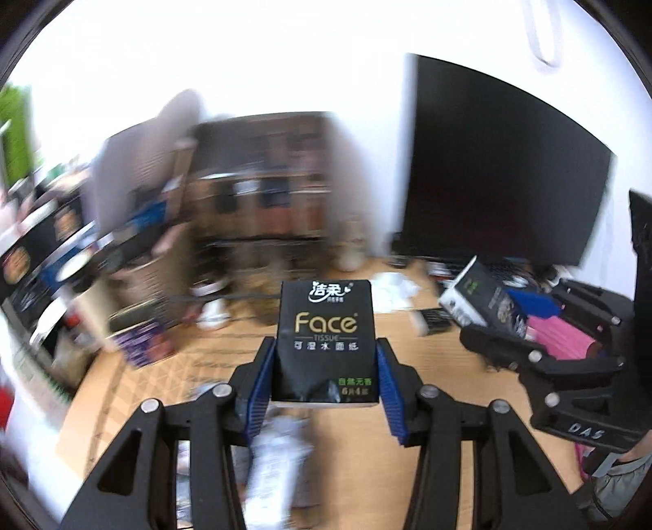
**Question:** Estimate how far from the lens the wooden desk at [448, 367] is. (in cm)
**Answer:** 32.2 cm

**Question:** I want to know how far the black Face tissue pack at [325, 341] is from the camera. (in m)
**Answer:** 0.108 m

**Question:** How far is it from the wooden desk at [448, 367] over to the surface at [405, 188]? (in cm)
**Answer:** 27.2 cm

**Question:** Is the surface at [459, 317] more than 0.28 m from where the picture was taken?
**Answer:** no

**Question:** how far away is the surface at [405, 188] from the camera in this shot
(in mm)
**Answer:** 335 mm

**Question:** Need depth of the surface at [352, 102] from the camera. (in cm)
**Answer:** 38.9 cm

